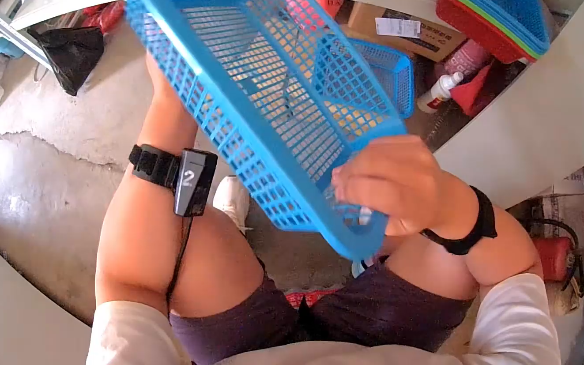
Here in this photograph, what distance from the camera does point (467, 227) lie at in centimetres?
23.2

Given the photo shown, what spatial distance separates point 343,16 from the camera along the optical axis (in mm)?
670

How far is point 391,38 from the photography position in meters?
0.698

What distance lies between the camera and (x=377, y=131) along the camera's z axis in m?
0.293

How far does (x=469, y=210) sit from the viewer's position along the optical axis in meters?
0.229

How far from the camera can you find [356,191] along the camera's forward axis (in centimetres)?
17.0

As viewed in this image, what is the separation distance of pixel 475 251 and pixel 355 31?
667 mm

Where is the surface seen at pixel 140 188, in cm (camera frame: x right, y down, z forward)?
(-15.5, 0.8, 24.8)

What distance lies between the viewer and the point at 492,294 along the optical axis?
256 millimetres

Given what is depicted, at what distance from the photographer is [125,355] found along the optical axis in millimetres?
175

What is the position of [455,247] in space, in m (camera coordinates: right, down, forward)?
(0.179, 0.071, 0.250)

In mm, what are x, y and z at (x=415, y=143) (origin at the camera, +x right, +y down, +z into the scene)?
(98, -30, 199)

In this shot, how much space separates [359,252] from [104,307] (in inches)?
10.41

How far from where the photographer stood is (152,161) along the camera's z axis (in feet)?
0.820
